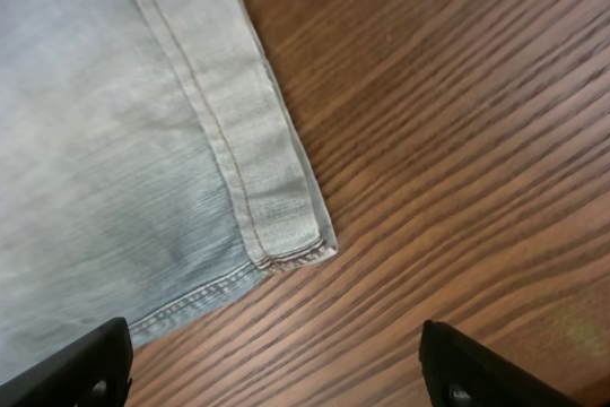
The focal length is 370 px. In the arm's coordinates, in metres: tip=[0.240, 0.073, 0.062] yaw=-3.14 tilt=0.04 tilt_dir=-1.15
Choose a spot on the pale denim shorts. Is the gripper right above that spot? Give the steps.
Pale denim shorts: at (124, 199)
Spot straight below the gripper: (287, 217)
Error right in the image ~ -0.073 m
Error up in the image ~ 0.007 m
Image right, in the arm's axes = (cos(yaw), sin(yaw)) = (cos(-3.14), sin(-3.14)) = (-1.000, -0.002)
Image up, in the arm's axes = (-sin(yaw), cos(yaw)) = (0.002, -1.000)
Move = error right * image right + error up * image up = -0.073 * (-1.000, -0.002) + 0.007 * (0.002, -1.000) = (0.073, -0.007) m
New position = tip + move = (0.240, 0.073) + (0.073, -0.007) = (0.313, 0.066) m
Length of the move = sqrt(0.073**2 + (-0.007)**2) = 0.073 m
Lined up (within 0.02 m)? 0.073 >= 0.02, so no
